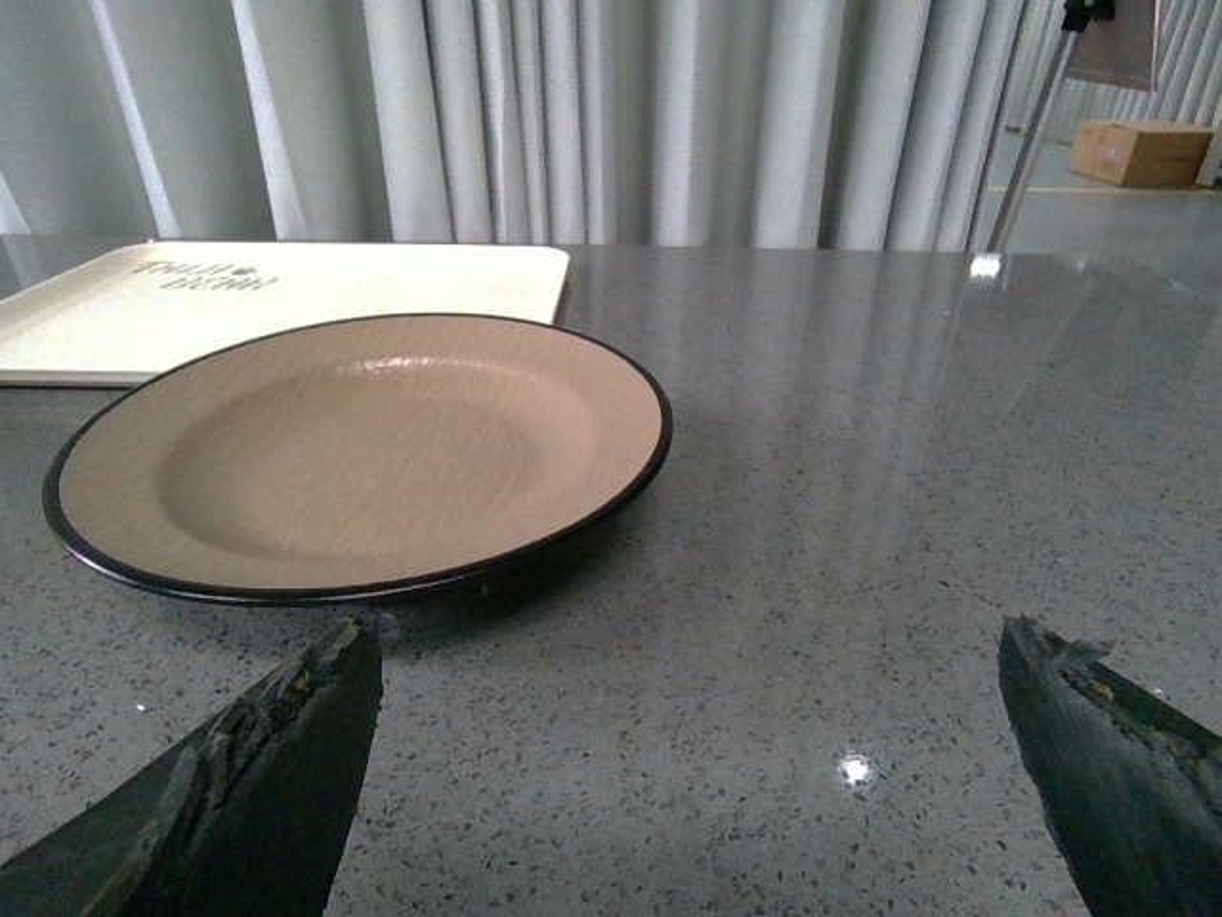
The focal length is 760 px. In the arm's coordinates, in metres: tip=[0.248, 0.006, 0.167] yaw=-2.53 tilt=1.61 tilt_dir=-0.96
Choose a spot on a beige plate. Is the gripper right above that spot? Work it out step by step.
Beige plate: at (365, 449)
Spot straight below the gripper: below the image
Error right in the image ~ -0.119 m
Error up in the image ~ 0.218 m
Image right, in the arm's axes = (cos(yaw), sin(yaw)) = (cos(-2.53), sin(-2.53)) = (-0.819, -0.574)
Image up, in the arm's axes = (-sin(yaw), cos(yaw)) = (0.574, -0.819)
Move = error right * image right + error up * image up = -0.119 * (-0.819, -0.574) + 0.218 * (0.574, -0.819) = (0.223, -0.110) m
Goal = tip + move = (0.248, 0.006) + (0.223, -0.110) = (0.471, -0.104) m
Length of the move = sqrt(0.223**2 + (-0.110)**2) = 0.249 m
Lined up (within 0.02 m)? 0.249 >= 0.02, so no
